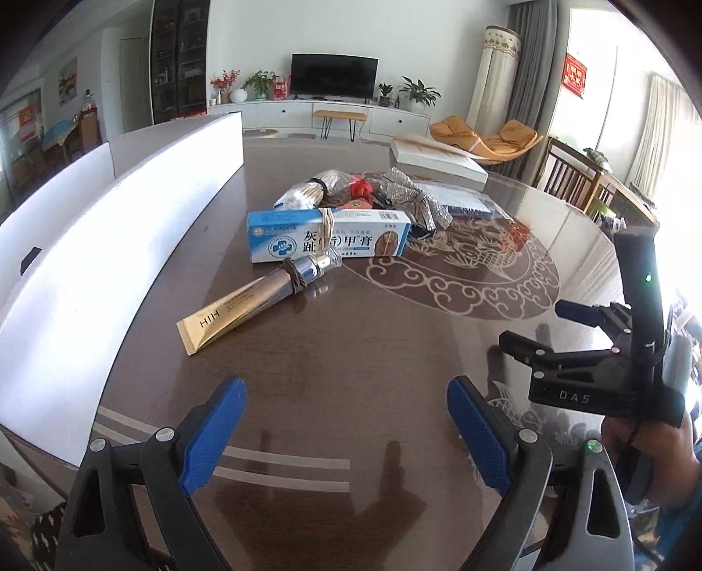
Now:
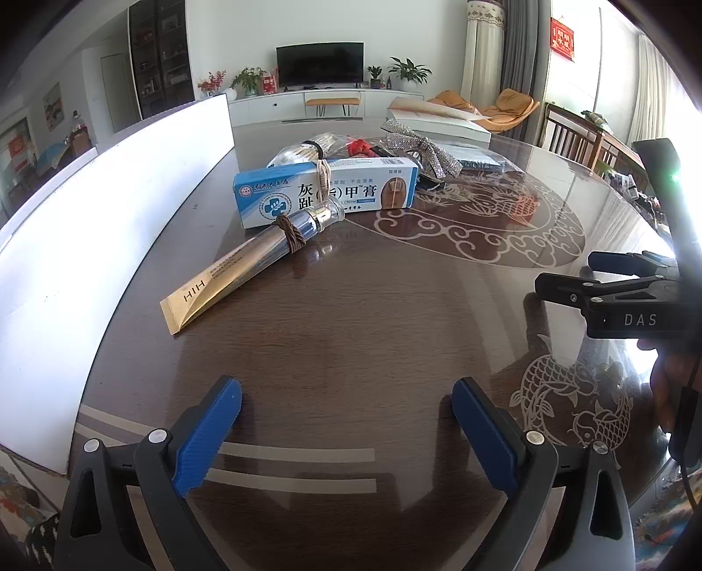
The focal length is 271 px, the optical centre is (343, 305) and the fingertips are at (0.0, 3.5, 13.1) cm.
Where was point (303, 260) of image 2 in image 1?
[302, 300]
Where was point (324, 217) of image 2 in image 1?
[324, 263]
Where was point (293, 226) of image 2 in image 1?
[298, 272]
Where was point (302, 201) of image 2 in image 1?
[306, 244]
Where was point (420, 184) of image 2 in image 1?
[412, 233]
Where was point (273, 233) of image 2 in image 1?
[280, 275]
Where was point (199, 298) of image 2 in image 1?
[214, 326]
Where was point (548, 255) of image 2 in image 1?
[517, 308]
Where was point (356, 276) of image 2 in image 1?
[346, 320]
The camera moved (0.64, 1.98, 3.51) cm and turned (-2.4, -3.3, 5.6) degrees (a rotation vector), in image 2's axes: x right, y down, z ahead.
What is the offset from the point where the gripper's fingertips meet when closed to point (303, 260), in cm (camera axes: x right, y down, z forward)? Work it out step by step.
Match in image 1: (302, 300)
Lens distortion: small
Without the rotation = (302, 300) rotated by (2.4, 3.3, -5.6) degrees = (317, 292)
Disparity in y = 292 − 260 = 32 px
Pixels from centre = 292 − 305 = -13 px
Depth = (focal length × move down − pixels from centre × move ahead) / disparity = (271 × 1.98 − (-13) × 3.51) / 32 = (536.58 − (-45.63)) / 32 = 582.21 / 32 = 18.2 cm
Right of the camera = (x − centre x) × depth / focal length = (303 − 343) × 18.2 / 271 = -2.7 cm
Down from the camera = (y − centre y) × depth / focal length = (260 − 305) × 18.2 / 271 = -3.0 cm
From the fingertips = (right, down, depth) − fingertips = (-2.7, -3.0, 18.2) − (0.0, 3.5, 13.1) = (-2.7, -6.5, 5.1) cm
Between the fingers? no
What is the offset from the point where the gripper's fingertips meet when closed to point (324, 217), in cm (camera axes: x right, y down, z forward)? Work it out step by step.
Match in image 1: (324, 263)
Lens distortion: too large to triangulate
Estimated depth ≈ 17.9 cm
Right of the camera ≈ -1.3 cm
Down from the camera ≈ -6.0 cm
From the fingertips = (right, down, depth) − fingertips = (-1.3, -6.0, 17.9) − (0.0, 3.5, 13.1) = (-1.3, -9.5, 4.8) cm
Between the fingers? no
